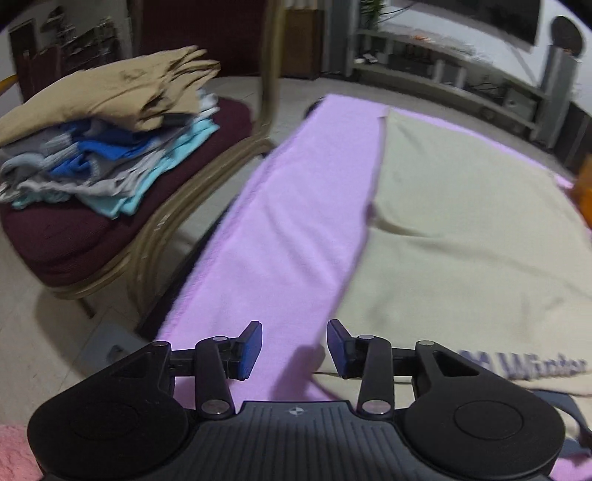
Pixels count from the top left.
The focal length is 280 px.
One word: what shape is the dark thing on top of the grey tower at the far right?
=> round
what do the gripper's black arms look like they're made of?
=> black plastic, by the look of it
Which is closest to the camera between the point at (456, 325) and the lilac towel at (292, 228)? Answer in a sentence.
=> The point at (456, 325) is nearer the lens.
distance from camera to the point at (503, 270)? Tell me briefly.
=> Depth: 22.5 cm.
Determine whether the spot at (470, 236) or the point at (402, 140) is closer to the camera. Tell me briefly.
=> Going with the spot at (470, 236).
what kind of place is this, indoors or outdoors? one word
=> indoors
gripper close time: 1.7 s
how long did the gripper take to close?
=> The gripper took 1.7 s to close.
